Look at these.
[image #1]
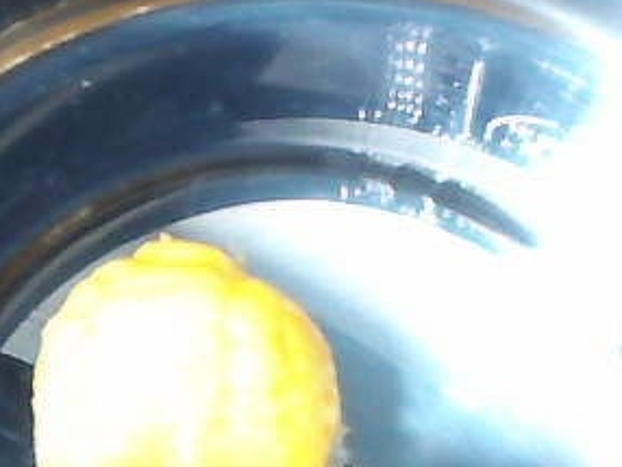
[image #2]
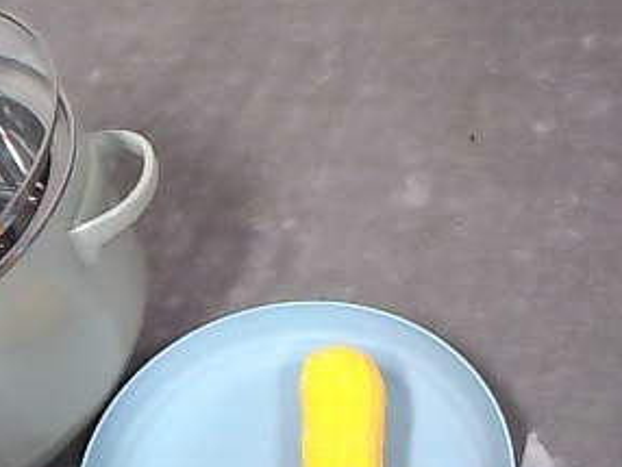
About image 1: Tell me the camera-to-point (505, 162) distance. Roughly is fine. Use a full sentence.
The camera sees point (505, 162) at a depth of 6 inches.

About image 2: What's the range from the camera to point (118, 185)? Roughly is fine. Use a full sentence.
Measured from the camera, point (118, 185) is 18 inches away.

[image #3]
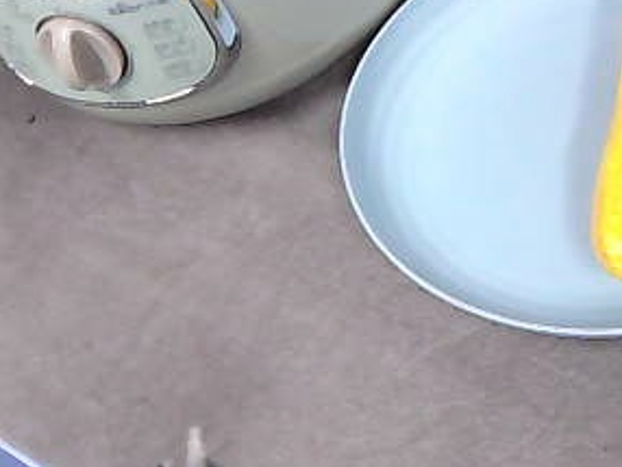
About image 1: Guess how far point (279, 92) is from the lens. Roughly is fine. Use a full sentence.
Point (279, 92) is at a depth of 6 inches.

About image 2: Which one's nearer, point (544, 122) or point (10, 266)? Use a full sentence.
From the camera's viewpoint, the closer of point (544, 122) and point (10, 266) is point (10, 266).

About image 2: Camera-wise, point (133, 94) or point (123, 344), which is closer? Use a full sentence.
Of point (133, 94) and point (123, 344), the camera is closer to point (123, 344).

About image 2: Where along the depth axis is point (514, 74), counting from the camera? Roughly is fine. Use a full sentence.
The z-distance from the camera to point (514, 74) is 25 inches.

